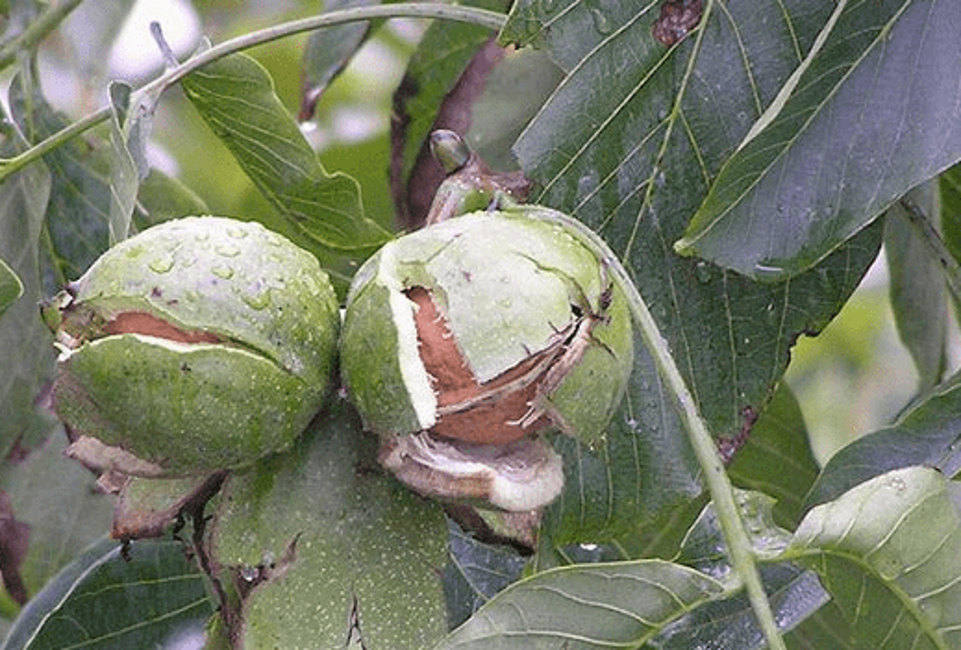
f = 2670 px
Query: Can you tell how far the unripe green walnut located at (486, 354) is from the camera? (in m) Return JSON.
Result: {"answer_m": 0.404}
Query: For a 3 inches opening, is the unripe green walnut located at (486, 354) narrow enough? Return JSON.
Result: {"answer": true}
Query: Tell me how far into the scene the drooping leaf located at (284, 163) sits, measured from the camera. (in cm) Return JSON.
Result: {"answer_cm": 54.5}
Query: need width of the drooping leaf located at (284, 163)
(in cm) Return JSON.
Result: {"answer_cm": 2.0}
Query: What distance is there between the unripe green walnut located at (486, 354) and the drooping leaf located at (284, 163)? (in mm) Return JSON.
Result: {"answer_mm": 151}
